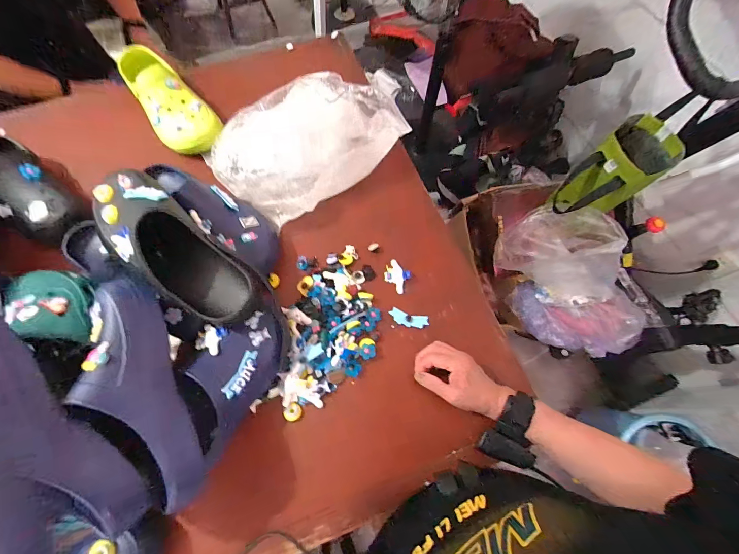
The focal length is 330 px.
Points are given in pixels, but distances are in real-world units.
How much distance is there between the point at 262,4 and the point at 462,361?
239.2cm

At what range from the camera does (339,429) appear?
47.9 cm

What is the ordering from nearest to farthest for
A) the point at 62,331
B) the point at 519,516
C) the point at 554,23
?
the point at 519,516 < the point at 62,331 < the point at 554,23

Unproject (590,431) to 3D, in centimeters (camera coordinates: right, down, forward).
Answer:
(26.6, 18.7, 39.7)

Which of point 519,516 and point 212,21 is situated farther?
point 212,21

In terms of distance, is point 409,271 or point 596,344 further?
point 596,344

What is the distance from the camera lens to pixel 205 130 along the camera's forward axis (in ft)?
2.063

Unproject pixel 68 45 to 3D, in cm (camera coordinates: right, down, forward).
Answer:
(-80.4, -61.7, 87.8)

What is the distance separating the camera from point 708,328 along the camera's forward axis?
85.8cm

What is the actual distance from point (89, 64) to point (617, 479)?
1.479 meters

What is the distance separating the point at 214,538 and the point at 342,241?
18.49 inches

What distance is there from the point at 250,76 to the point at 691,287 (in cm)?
131.3

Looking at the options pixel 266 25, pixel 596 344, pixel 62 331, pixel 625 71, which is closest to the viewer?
pixel 62 331

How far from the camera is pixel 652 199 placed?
1.011m

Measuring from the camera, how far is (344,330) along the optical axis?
51.5cm

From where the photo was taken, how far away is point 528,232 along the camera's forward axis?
0.819 metres

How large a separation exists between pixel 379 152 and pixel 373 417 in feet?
1.469

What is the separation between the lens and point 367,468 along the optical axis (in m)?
0.459

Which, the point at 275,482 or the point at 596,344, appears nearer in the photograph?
the point at 275,482

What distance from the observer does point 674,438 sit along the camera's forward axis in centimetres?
89.7

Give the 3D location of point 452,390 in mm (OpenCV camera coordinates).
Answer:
(112, 152, 442)

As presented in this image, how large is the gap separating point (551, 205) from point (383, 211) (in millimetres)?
401

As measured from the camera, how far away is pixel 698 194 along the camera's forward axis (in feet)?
2.766
